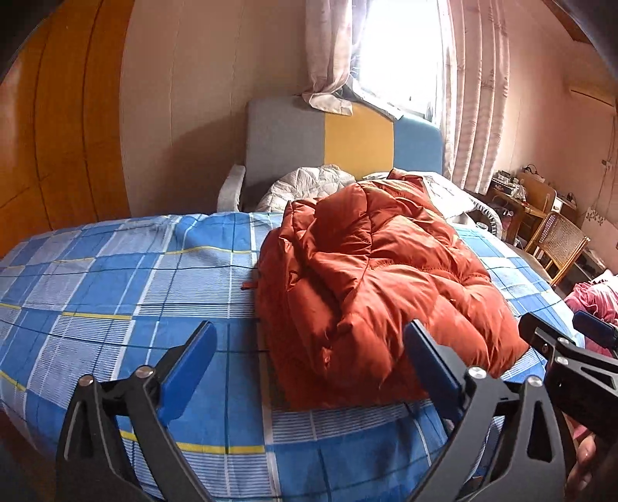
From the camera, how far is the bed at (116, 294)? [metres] It's roughly 0.274 m from the lens.
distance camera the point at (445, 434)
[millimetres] That's 154 mm.
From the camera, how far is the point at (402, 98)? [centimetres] It's 124.2 cm away.
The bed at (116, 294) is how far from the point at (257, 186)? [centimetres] Roughly 88.7 cm in a straight line.
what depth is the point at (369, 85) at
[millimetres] 1116 mm or so.
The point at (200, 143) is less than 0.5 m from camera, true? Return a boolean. false
